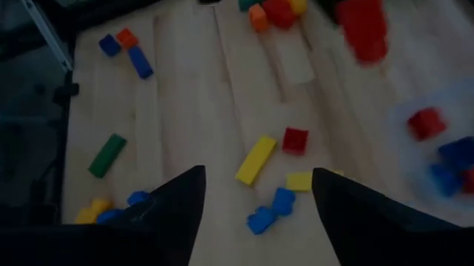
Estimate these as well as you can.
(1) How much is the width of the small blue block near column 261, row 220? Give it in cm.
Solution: 2.3 cm
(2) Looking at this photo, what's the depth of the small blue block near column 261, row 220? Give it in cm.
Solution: 29.7 cm
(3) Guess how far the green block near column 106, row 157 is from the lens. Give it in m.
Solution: 0.403 m
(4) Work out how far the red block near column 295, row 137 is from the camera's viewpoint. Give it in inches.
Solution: 13.1 in
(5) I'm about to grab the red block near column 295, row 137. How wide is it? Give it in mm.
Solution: 30 mm
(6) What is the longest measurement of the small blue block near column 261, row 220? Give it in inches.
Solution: 1.3 in
